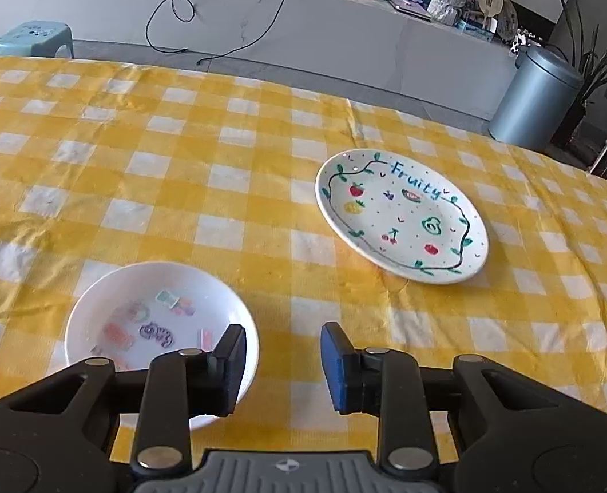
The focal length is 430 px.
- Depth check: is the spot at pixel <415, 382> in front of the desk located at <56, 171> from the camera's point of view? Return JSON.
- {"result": true}
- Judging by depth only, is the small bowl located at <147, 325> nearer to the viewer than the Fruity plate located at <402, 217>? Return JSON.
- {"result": true}
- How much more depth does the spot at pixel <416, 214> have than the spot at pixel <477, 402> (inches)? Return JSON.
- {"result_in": 9.6}
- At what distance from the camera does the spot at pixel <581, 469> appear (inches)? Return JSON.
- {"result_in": 2.0}
